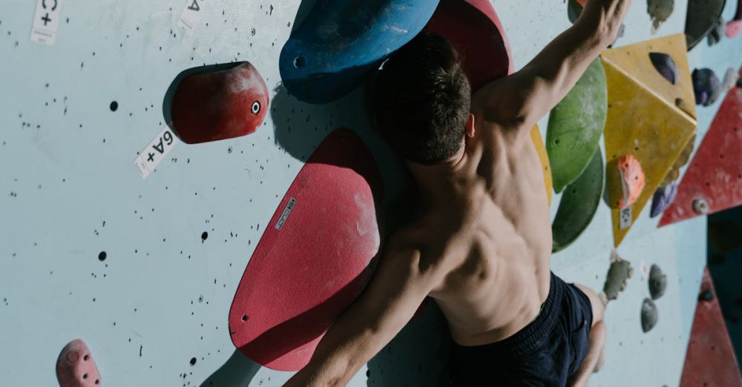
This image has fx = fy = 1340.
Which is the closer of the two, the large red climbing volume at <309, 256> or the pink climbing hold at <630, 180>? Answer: Closer: the large red climbing volume
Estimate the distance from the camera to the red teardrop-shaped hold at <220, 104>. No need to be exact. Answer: Roughly 2.8 m from the viewpoint.
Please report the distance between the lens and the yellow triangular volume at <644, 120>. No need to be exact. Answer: The depth is 4.2 m.
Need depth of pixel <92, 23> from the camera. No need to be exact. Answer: It's about 2.6 m away.
